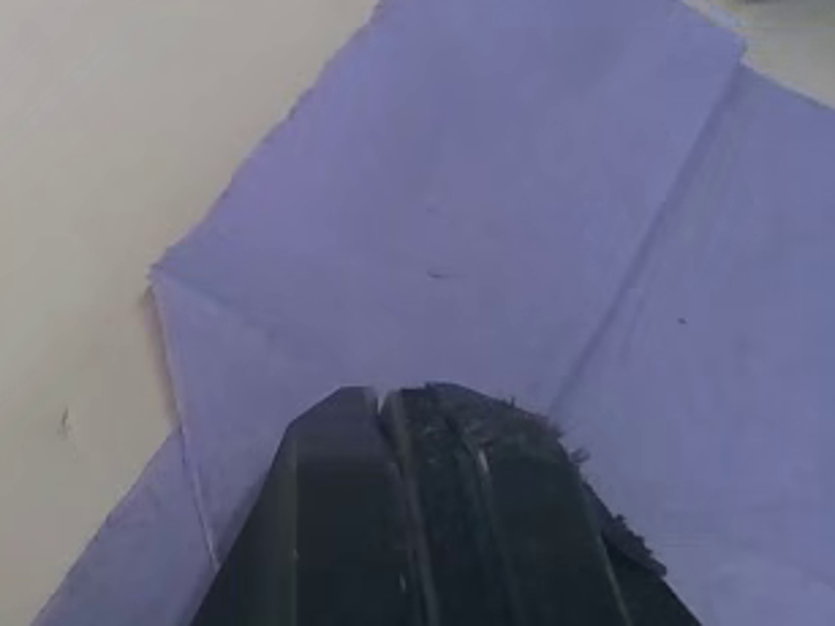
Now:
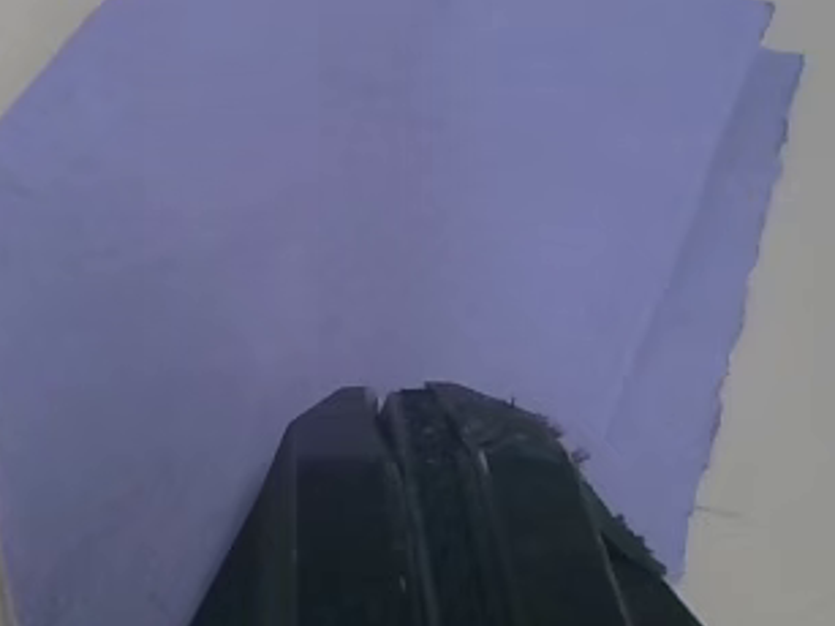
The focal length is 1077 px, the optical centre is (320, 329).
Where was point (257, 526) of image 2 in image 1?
on the gripper
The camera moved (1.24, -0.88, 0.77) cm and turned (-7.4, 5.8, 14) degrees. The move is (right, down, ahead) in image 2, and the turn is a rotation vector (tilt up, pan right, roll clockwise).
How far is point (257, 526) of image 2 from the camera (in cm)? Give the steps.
Same point in image 1: it moves with the camera, so can't triangulate
Depth by eye ≈ 7.3 cm
